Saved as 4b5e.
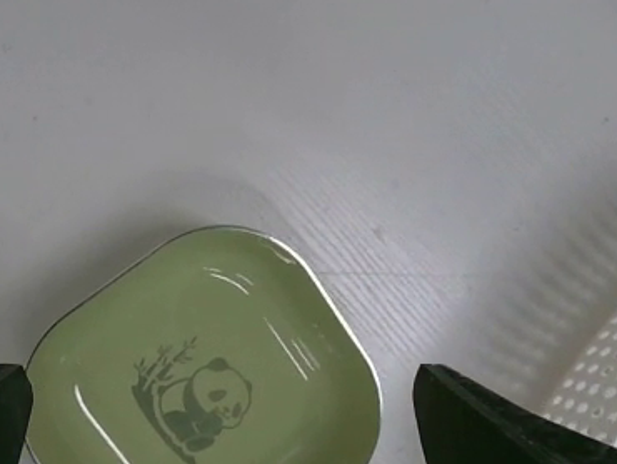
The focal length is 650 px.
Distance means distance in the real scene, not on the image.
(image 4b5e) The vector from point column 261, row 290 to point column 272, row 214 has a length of 39 mm.
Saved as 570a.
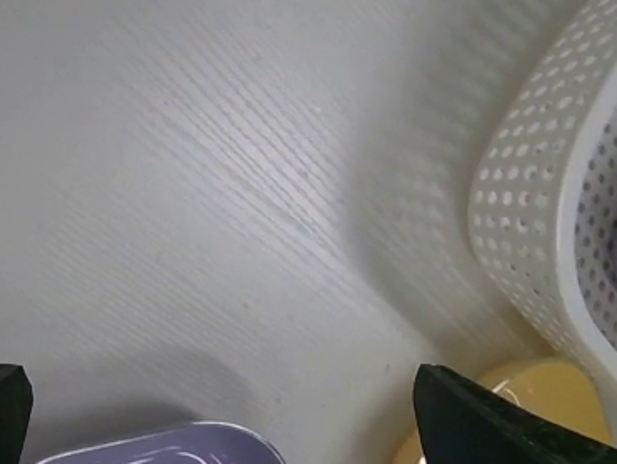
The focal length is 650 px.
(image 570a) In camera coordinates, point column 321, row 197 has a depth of 313 mm.
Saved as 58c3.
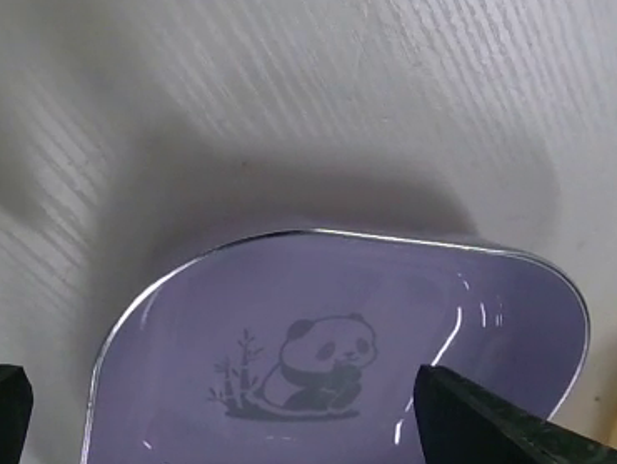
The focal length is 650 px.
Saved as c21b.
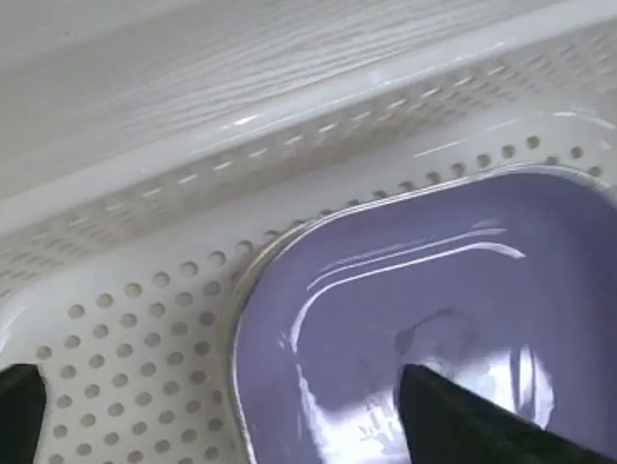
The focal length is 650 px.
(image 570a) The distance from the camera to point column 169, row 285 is 282 mm.
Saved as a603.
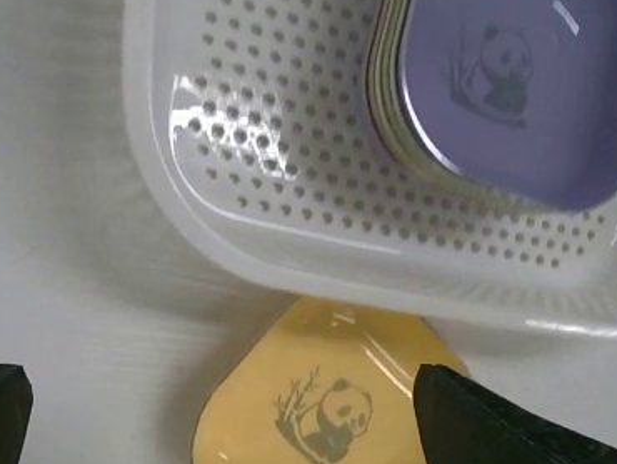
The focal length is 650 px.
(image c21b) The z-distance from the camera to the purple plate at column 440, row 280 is 239 mm.
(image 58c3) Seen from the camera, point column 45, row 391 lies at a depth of 196 mm.
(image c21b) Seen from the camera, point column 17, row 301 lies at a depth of 236 mm.
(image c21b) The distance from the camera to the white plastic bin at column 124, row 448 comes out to 250 mm.
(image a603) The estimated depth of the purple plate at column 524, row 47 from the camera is 358 mm.
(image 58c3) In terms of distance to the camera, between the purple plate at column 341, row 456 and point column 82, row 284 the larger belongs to the purple plate at column 341, row 456.
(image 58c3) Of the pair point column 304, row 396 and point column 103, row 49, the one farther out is point column 304, row 396.
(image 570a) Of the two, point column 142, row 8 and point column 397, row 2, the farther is point column 397, row 2.
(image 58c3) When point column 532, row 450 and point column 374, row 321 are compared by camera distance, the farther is point column 374, row 321.
